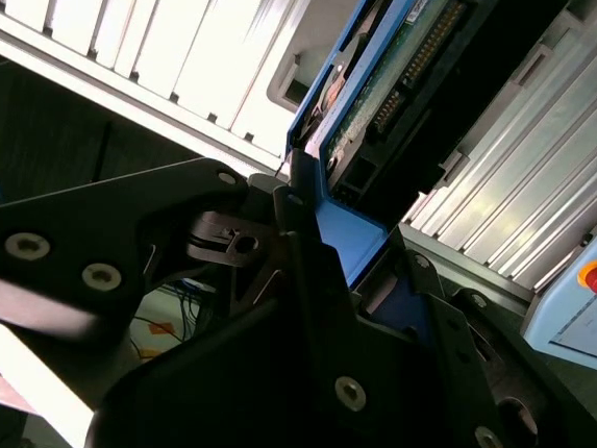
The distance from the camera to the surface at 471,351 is 9.1 cm.
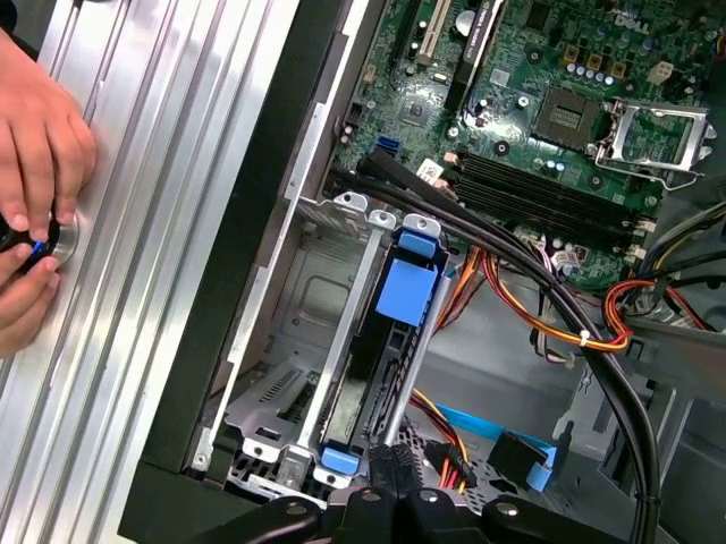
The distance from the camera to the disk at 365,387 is 20.9 cm.
